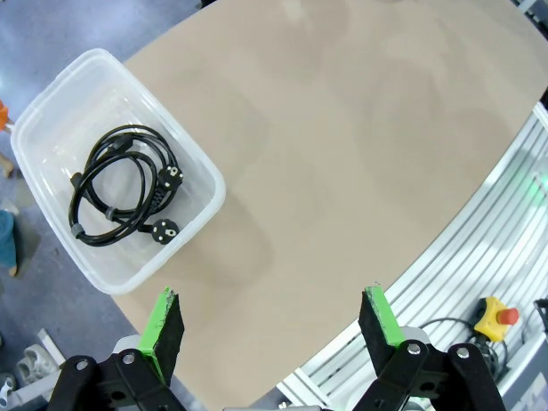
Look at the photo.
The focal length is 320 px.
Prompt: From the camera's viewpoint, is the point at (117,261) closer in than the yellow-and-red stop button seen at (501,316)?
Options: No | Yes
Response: Yes

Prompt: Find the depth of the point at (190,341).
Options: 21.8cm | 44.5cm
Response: 44.5cm

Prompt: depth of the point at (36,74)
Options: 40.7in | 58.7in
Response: 58.7in

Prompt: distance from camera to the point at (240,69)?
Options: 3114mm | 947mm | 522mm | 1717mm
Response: 522mm

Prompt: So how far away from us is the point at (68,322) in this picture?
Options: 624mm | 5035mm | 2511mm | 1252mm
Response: 1252mm

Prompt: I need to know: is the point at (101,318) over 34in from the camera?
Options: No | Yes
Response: Yes

